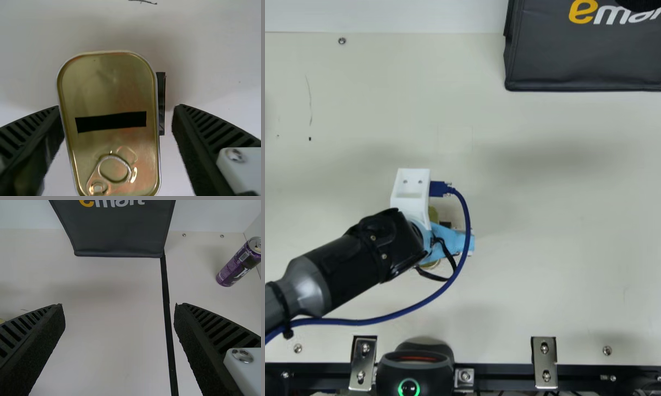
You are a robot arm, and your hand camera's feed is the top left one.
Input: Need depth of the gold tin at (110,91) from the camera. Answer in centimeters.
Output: ~9.3 cm
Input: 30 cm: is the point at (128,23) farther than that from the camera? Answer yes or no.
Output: no
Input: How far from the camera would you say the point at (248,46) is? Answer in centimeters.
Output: ~13.5 cm
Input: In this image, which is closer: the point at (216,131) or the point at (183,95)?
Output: the point at (216,131)
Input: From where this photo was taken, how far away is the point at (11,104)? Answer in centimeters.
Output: ~13.6 cm
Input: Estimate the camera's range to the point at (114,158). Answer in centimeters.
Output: ~10.0 cm
